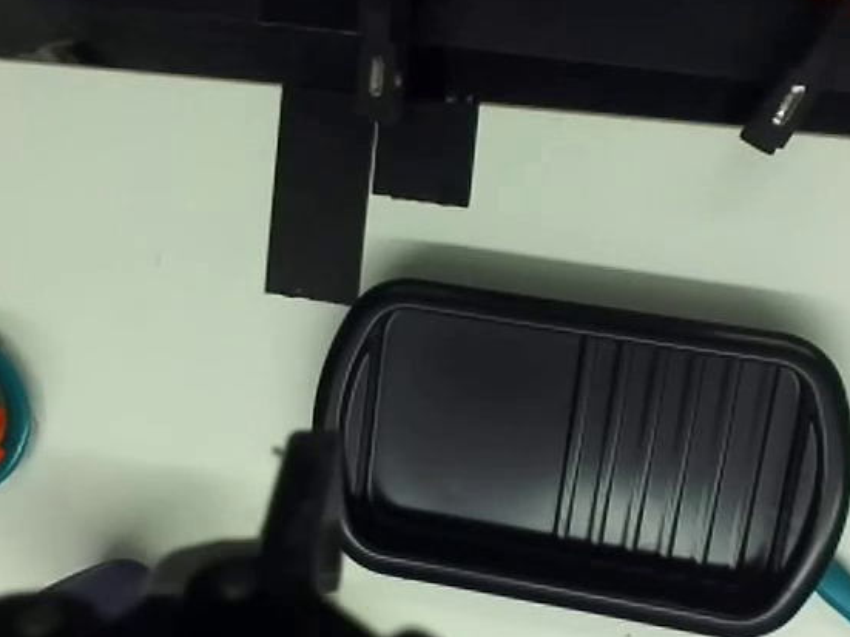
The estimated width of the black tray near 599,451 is 6 inches.
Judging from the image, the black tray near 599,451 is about 10 inches long.
